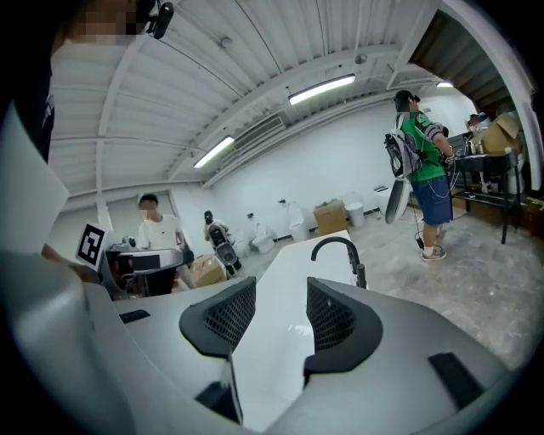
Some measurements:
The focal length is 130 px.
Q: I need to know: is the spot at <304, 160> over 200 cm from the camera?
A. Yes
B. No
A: A.
